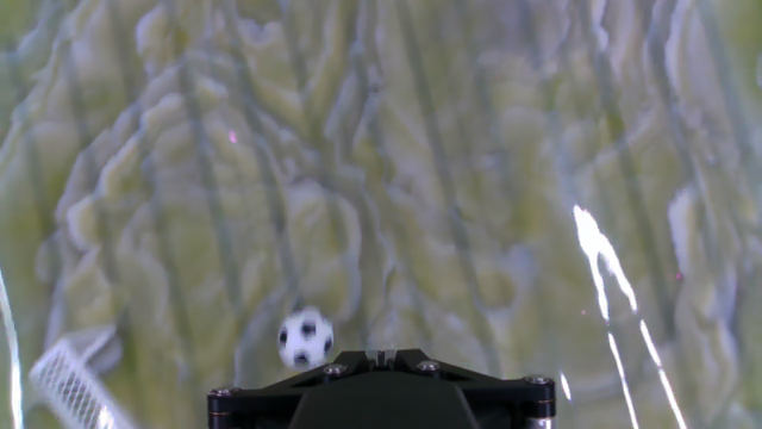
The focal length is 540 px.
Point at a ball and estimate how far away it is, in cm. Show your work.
Position in the image: (305, 334)
Edge pixels: (278, 339), (332, 339)
Span in the image = 332 − 278 = 54 px
Actual span ≈ 3.4 cm
Distance from the camera = focal length × actual span ÷ span in the image = 540 × 3.4 ÷ 54 = 34.0 cm
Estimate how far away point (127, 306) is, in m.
0.370
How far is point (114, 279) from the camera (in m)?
0.371
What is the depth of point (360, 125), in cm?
36.9
